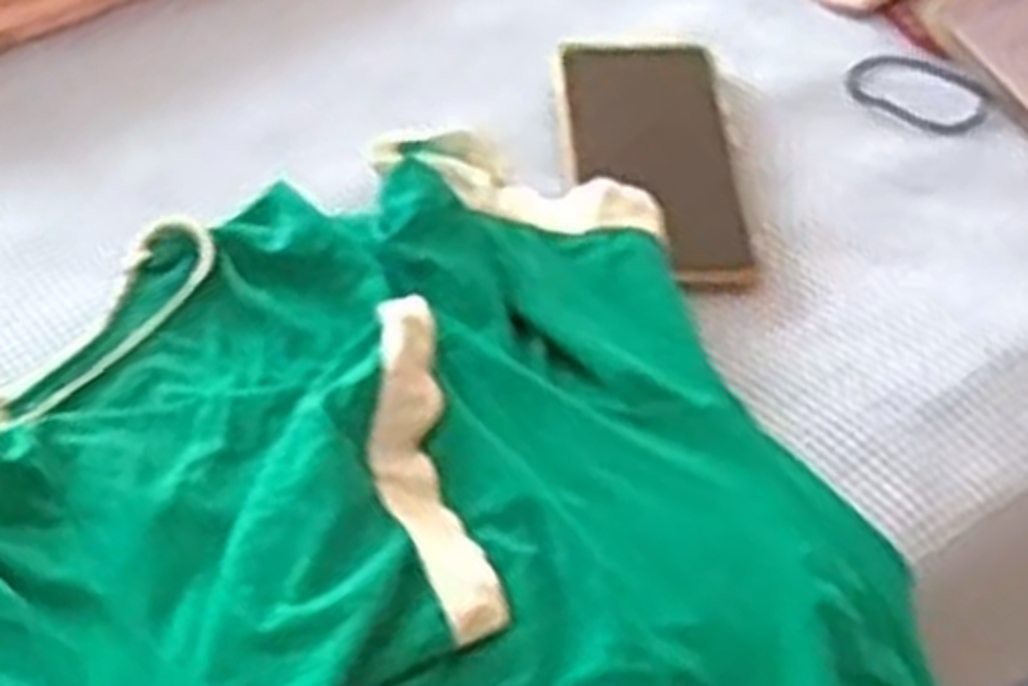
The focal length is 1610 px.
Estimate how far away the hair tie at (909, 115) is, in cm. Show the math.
Opposite edges: (853, 64), (985, 121)
Physical size: about 6.8 cm
Apparent size = sqrt((985 - 853)^2 + (121 - 64)^2) = 144 px
Distance from the camera = focal length * physical size / apparent size = 1610 * 6.8 / 144 = 76.0 cm
